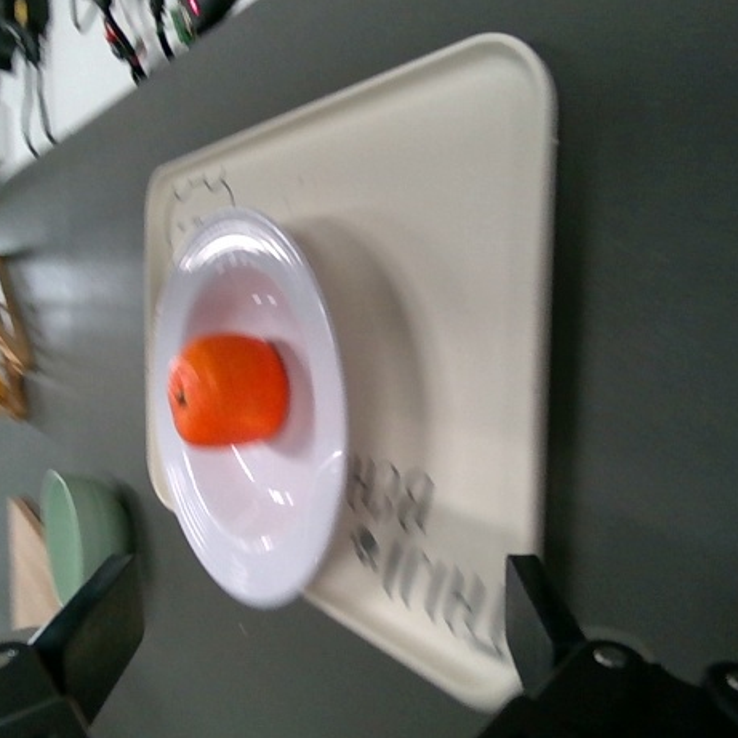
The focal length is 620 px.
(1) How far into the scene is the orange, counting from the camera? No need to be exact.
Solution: 33 cm.
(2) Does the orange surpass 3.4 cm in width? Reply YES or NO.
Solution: YES
